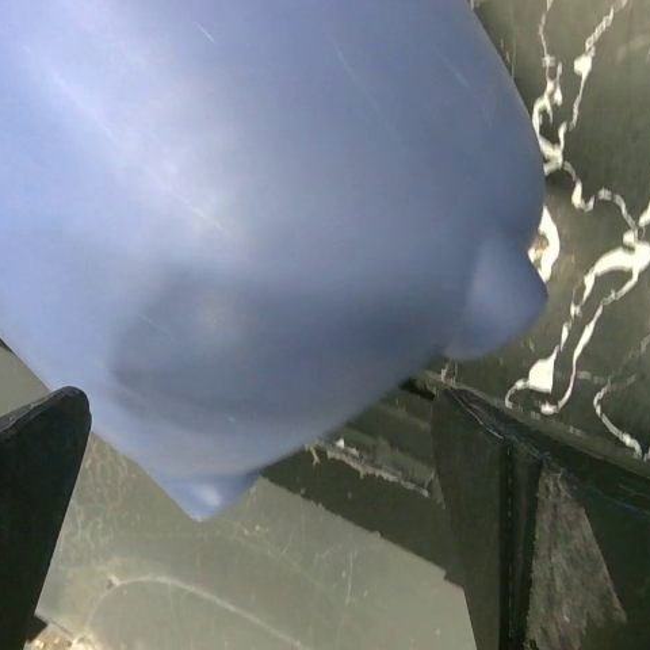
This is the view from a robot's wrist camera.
Looking down the gripper's axis, how far ahead of the tips is the blue container at pixel (188, 203)?
=> 2.8 centimeters.
The gripper must shift which way to line up with the blue container at pixel (188, 203), left or right?
=> It's left for the blue container at pixel (188, 203).
